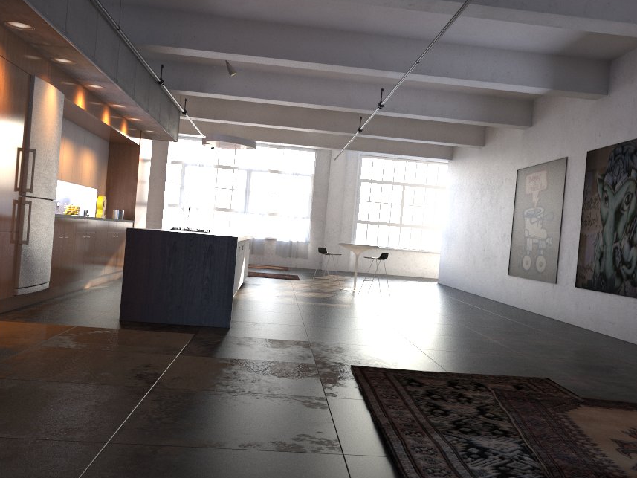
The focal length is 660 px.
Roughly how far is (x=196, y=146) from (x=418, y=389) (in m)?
17.0

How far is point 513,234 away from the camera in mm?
12964

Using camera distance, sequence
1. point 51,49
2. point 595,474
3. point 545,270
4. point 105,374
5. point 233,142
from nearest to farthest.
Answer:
point 595,474
point 105,374
point 51,49
point 545,270
point 233,142

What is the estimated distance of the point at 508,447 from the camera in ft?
10.9

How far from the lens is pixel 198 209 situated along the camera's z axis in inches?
804

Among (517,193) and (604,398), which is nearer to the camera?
(604,398)

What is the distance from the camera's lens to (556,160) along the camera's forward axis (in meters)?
11.2

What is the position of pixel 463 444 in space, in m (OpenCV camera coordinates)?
(0.75, 1.06, 3.36)

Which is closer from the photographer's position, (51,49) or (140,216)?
(51,49)

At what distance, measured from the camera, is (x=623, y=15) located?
6625 millimetres

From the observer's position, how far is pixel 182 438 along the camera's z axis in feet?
10.5

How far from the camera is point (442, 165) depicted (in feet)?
69.8

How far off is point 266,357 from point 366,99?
7.85 metres

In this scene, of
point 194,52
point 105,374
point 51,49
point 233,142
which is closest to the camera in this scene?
point 105,374

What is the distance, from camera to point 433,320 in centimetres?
910

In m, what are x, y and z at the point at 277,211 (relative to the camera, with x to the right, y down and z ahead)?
(-1.28, -0.86, 20.79)

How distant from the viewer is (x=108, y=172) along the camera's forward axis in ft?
40.3

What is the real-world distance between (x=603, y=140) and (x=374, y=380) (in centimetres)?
662

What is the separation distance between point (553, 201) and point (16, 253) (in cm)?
837

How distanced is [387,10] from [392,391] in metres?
5.55

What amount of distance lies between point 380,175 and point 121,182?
10565 millimetres

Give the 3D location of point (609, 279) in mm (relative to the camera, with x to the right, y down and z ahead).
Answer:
(4073, 573, 9072)
